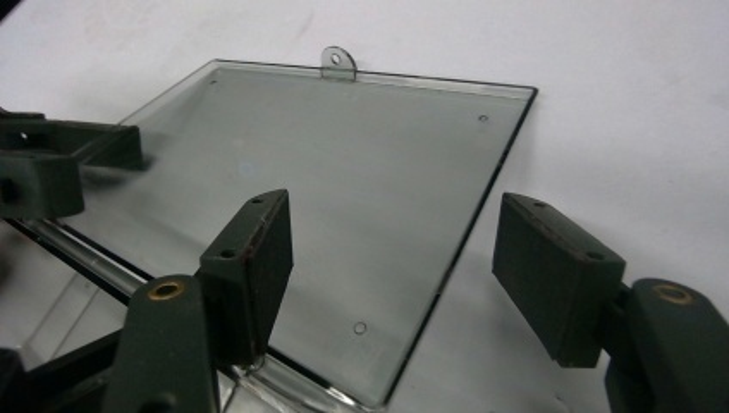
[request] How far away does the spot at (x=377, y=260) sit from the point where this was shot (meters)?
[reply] It's about 0.132 meters away.
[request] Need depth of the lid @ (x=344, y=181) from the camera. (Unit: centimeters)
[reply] 15.3 centimeters or so.
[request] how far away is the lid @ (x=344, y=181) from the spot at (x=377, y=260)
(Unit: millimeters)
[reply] Around 38 millimeters, point to point.
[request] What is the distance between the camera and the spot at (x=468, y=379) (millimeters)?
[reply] Estimated at 105 millimeters.
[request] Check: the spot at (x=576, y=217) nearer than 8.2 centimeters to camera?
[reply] No.
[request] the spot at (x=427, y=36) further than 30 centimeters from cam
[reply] No.
